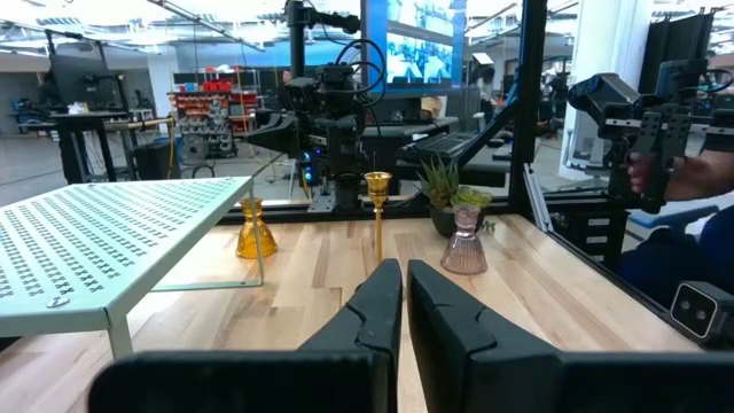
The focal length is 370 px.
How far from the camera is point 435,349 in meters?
0.077

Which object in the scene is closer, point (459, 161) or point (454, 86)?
point (459, 161)

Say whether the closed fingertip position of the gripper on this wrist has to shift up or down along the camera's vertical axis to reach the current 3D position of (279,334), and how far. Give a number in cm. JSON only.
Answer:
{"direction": "down", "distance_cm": 10.9}

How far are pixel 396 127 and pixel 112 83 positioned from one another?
2.710 m

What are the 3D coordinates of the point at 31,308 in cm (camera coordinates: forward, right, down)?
(17.8, -16.4, 4.8)

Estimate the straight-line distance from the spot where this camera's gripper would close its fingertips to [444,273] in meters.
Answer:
0.392

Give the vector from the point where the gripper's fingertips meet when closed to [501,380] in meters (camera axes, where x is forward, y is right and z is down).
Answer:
(-0.062, 0.007, 0.003)

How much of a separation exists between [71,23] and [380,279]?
14.551 ft

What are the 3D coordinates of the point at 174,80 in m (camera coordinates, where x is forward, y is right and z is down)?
(3.411, -1.807, -1.189)

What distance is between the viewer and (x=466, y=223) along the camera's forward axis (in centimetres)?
49.3

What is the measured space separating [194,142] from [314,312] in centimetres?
309.5

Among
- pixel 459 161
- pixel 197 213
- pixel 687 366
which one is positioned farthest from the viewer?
pixel 459 161

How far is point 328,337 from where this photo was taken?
6.2cm

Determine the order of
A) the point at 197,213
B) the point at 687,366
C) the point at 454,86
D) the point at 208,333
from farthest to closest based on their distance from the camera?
the point at 454,86, the point at 208,333, the point at 197,213, the point at 687,366

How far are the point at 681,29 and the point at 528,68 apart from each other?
77.98 inches

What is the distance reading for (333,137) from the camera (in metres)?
0.561

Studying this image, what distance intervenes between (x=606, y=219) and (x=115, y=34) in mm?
4159

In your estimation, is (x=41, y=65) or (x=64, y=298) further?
(x=41, y=65)

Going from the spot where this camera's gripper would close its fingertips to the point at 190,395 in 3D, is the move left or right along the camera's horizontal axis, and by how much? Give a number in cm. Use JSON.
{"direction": "left", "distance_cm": 2.8}

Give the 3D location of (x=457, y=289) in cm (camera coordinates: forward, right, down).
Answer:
(8.3, 1.9, 1.8)

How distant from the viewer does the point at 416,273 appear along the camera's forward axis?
94mm

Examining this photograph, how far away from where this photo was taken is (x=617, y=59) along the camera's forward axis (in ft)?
7.533

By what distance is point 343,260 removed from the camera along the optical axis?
0.525 m

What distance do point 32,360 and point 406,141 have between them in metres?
0.765

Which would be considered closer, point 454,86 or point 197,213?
point 197,213

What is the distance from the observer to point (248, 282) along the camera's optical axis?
1.562 ft

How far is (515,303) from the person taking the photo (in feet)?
1.379
